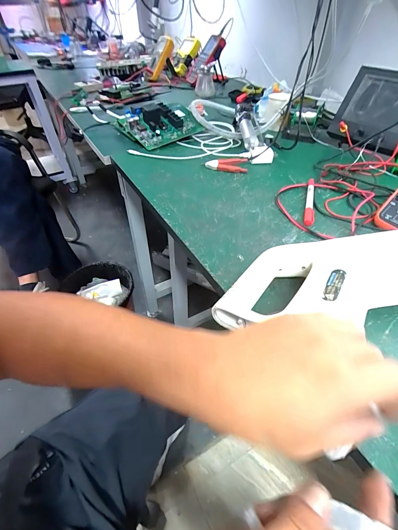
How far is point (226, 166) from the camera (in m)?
0.583
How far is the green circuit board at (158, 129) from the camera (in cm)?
71.8
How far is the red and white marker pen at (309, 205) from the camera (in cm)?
48.1
